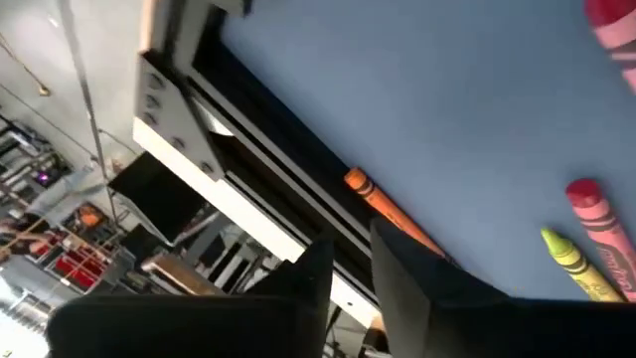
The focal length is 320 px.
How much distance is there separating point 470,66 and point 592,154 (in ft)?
0.143

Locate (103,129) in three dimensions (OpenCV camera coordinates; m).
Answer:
(-1.885, -0.457, 2.769)

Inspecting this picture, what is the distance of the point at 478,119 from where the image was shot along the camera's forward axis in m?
0.101

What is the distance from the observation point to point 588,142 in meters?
0.089

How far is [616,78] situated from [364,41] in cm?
6.5

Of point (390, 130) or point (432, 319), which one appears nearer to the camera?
point (432, 319)

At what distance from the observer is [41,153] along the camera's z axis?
164.86 inches

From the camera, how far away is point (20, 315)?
11.761ft

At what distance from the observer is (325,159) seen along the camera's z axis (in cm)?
14.9

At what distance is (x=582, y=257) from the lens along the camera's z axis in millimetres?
118

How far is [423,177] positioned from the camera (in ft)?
0.437

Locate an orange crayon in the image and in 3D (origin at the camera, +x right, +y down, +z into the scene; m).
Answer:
[383, 208], at (0.030, 0.012, 0.153)

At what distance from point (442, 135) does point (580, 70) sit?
4.2 centimetres

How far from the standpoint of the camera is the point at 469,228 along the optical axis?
0.470ft

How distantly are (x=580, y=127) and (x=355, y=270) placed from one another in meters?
0.150

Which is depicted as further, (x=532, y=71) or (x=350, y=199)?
(x=350, y=199)

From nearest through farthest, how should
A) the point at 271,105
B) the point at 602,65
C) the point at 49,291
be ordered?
the point at 602,65
the point at 271,105
the point at 49,291

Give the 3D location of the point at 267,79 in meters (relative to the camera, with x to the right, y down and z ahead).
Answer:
(-0.022, -0.043, 0.134)
